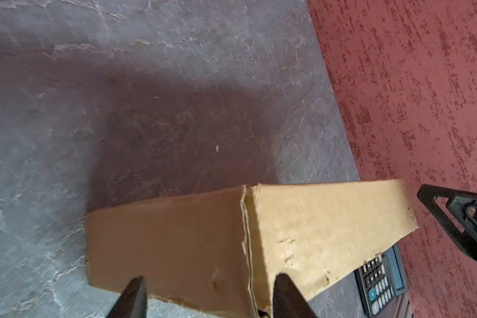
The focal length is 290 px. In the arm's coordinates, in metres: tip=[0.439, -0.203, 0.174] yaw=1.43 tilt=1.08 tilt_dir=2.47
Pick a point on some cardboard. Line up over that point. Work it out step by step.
Cardboard: pixel (211, 247)
Where the gripper would land: (45, 276)
Gap right in the picture: about 0.026 m
Gap up in the picture: about 0.015 m
Picture right, in the arm's axes = (cos(yaw), sin(yaw)) = (cos(1.43), sin(1.43)) = (0.140, 0.990)
Picture up, in the arm's axes = (-sin(yaw), cos(yaw)) = (-0.990, 0.140)
Move = gap right * picture right + gap up * picture up = 0.026 * (0.140, 0.990) + 0.015 * (-0.990, 0.140) = (-0.011, 0.028) m
New position = tip + move = (0.439, -0.203) + (-0.011, 0.028) = (0.428, -0.175) m
Distance to move = sqrt((-0.011)^2 + 0.028^2) = 0.030 m
Lined up to begin with (within 0.02 m)? 0.030 >= 0.02, so no
